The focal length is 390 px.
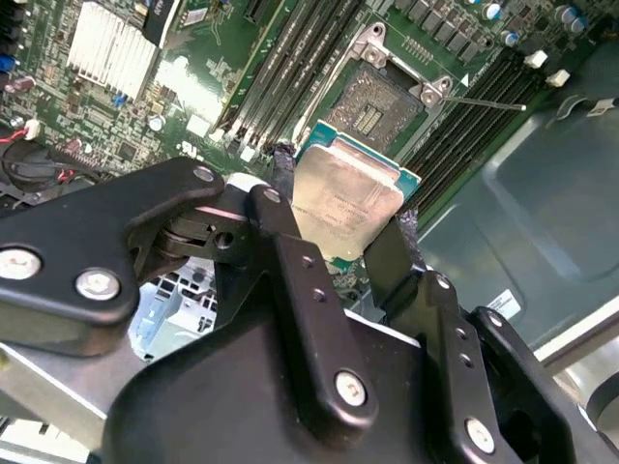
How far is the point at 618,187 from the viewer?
0.183 metres

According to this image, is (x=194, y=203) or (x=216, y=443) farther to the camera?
(x=194, y=203)

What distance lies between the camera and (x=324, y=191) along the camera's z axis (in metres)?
0.142

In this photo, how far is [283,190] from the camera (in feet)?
0.404

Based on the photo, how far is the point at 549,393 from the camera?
9.0 cm

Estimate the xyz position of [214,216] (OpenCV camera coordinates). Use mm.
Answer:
(-24, -4, 99)

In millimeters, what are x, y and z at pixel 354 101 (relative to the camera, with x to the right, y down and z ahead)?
(31, -85, 251)

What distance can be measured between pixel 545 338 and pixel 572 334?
0.039 feet

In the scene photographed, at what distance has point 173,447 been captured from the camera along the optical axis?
4.9 centimetres

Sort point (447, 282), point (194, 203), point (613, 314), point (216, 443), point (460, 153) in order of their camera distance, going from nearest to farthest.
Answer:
point (216, 443) → point (194, 203) → point (447, 282) → point (613, 314) → point (460, 153)

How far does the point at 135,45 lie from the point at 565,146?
265 millimetres

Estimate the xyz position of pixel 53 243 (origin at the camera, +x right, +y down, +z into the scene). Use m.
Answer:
(-0.042, 0.002, 0.063)

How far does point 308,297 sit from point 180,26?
157 millimetres

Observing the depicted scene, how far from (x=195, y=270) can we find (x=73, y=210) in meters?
0.291

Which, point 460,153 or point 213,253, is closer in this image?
point 213,253

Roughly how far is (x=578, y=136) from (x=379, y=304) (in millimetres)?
178

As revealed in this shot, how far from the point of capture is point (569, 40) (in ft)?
0.760

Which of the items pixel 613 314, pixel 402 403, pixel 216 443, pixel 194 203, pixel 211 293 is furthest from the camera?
pixel 211 293

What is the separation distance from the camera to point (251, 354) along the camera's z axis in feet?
0.219

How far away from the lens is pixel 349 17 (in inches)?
8.90

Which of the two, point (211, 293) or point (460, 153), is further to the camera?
point (211, 293)

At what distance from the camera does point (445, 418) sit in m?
0.068

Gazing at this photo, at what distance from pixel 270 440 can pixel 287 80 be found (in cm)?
22.8
